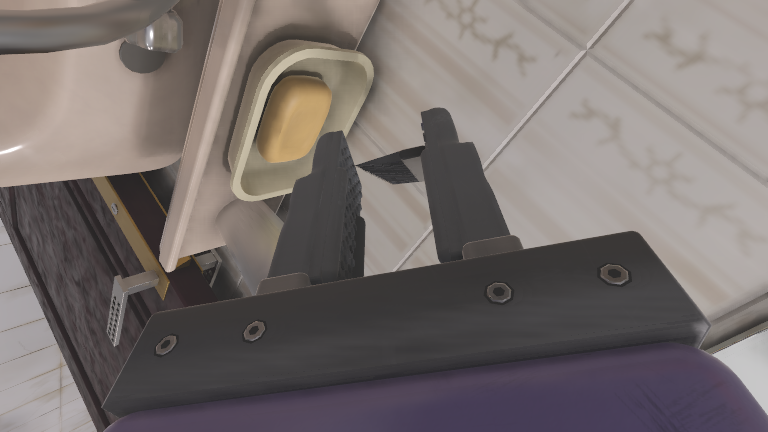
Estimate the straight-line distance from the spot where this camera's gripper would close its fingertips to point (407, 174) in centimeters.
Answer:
5.8

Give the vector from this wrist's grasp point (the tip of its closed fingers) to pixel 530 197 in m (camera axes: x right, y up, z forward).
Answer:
(0.102, -0.013, 0.114)

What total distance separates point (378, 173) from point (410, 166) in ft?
0.08

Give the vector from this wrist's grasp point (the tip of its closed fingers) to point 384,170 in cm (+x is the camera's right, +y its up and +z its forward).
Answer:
(-0.2, -0.5, 2.2)

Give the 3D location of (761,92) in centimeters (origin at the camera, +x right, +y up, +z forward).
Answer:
(18.9, 6.2, 18.6)

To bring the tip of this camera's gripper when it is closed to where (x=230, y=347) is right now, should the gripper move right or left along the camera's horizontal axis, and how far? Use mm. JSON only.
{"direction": "left", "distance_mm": 29}

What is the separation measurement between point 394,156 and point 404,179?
0.317ft

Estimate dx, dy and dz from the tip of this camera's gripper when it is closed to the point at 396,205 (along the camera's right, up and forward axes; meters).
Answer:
(0.009, -0.017, 0.187)

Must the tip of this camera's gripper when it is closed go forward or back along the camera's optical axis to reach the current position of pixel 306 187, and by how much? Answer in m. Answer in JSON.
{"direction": "back", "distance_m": 0.034}

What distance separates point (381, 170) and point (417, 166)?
0.055ft

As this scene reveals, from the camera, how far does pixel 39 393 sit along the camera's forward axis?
2.21 meters

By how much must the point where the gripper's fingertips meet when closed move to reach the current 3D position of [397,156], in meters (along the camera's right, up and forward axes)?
(0.003, -0.003, -0.007)

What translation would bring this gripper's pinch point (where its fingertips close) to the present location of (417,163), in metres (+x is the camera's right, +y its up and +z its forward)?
(0.012, -0.004, 0.010)

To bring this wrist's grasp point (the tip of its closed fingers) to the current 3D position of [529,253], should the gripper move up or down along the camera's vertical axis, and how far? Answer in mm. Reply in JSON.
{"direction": "down", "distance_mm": 33}

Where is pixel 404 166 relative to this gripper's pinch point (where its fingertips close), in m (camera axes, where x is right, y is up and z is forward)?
(0.007, -0.004, 0.017)

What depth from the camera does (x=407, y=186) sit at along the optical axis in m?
0.33

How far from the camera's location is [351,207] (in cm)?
13.1

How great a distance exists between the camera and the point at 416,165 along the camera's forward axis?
0.550 feet

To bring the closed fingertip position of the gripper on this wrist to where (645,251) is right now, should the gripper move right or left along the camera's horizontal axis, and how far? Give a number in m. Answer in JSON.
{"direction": "right", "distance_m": 0.040}

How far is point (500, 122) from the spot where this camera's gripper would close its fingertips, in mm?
147
